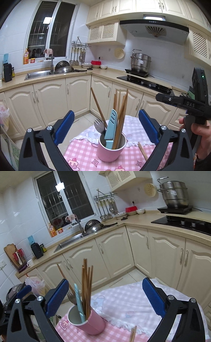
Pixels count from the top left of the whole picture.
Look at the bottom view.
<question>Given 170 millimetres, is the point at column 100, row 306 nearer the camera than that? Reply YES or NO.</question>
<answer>NO</answer>
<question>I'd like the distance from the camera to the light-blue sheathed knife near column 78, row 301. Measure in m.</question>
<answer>About 0.224 metres</answer>
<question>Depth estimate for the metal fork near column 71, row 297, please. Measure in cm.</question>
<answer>About 24.4 centimetres</answer>
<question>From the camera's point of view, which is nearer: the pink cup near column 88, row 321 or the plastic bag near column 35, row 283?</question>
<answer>The pink cup</answer>
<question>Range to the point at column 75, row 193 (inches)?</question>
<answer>About 51.7 inches</answer>
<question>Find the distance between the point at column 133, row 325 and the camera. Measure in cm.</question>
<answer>About 21.9 centimetres</answer>
